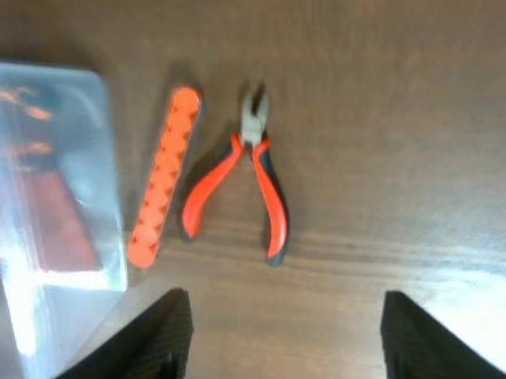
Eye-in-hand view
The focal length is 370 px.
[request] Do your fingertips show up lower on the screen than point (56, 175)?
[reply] yes
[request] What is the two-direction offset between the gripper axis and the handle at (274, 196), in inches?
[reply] left: 0.2 inches and down: 1.6 inches
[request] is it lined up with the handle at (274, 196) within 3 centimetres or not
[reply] no
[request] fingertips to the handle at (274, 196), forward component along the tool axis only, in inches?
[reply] 5.3 inches
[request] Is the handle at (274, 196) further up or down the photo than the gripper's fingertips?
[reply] up
